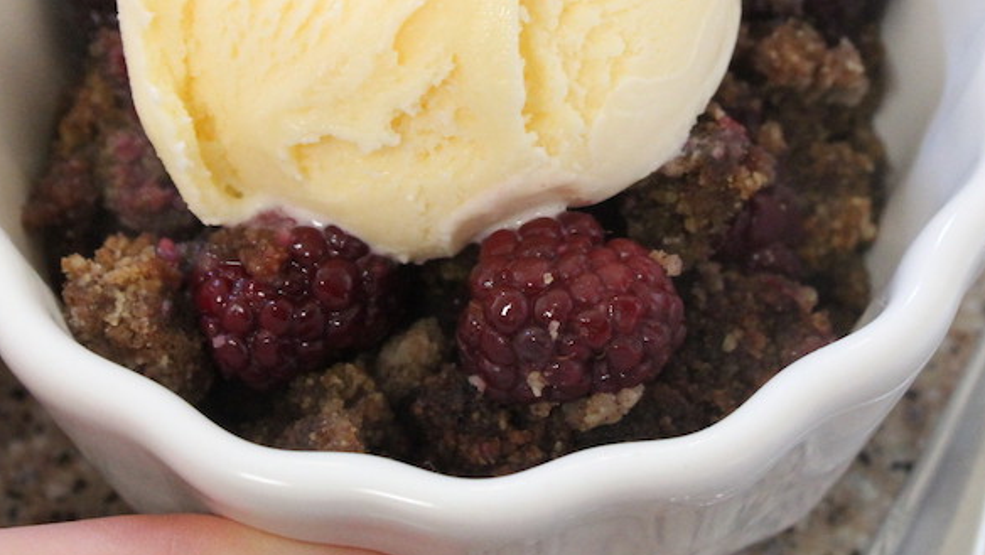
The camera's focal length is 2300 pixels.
Q1. Quick check: width of the blackberry at (565, 312), in cm? Number only.
A1. 2.0

Q2. Report the depth value at the bowl rim. In cm, please. Number only.
A2. 18.9

Q3. distance camera the blackberry at (565, 312)
In cm, please. Number only.
A3. 19.9

